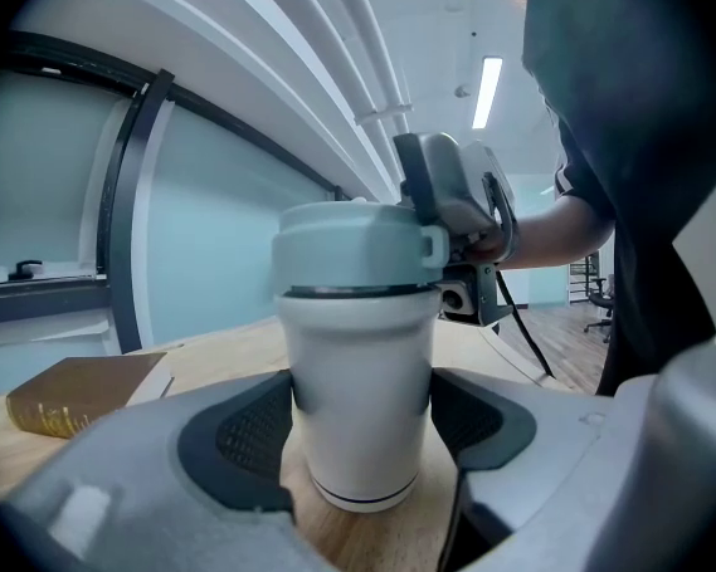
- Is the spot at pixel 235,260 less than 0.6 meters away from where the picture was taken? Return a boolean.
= false
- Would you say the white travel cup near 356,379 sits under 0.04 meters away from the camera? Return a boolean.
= false
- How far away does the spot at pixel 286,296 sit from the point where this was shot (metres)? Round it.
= 0.07
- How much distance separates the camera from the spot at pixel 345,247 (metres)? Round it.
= 0.06
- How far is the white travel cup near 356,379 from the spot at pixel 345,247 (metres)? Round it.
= 0.05
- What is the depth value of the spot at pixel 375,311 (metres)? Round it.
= 0.06
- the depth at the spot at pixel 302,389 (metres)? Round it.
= 0.08
